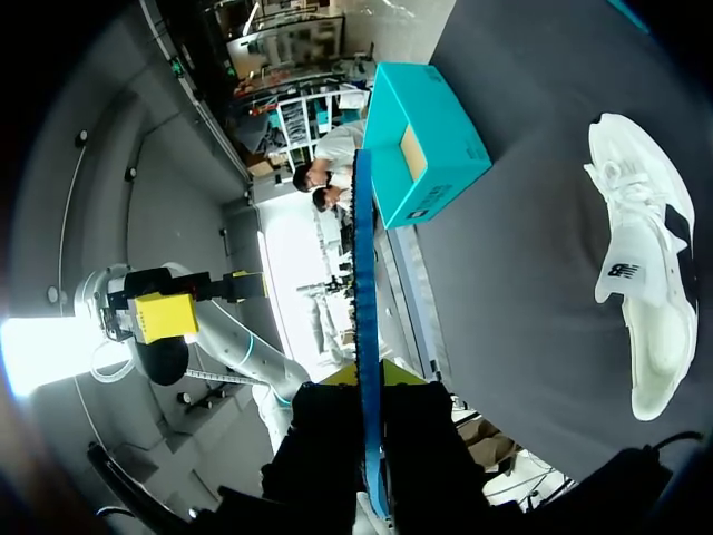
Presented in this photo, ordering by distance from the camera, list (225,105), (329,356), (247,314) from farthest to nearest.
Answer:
(247,314), (225,105), (329,356)

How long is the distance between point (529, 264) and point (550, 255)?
0.06 metres

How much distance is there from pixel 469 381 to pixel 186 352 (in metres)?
0.75

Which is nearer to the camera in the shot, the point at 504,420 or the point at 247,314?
the point at 504,420

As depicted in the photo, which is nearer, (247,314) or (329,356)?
(329,356)

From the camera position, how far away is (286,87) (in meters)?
2.13

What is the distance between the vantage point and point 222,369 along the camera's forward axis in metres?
3.10

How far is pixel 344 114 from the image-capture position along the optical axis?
10.424ft

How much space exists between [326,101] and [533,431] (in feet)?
12.36

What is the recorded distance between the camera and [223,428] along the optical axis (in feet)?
6.49

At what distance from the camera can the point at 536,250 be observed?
0.32 meters

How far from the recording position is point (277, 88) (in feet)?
7.07

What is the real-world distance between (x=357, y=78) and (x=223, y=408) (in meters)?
4.65

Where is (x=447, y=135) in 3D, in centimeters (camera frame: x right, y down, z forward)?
(12.8, -24.3, 34.5)

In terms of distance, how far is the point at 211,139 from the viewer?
2.73 m

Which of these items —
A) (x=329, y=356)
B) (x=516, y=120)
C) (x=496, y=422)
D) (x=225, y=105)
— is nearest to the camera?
(x=516, y=120)

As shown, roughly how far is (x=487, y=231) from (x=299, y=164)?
190.01 inches

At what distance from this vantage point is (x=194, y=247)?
3095mm

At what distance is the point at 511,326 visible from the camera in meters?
0.42

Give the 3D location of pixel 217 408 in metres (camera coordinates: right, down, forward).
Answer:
(-1.986, 1.706, 2.120)

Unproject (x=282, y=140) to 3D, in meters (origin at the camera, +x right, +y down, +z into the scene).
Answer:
(-1.486, -2.161, 3.149)

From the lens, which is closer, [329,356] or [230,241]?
[329,356]

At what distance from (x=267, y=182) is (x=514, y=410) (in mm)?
5500
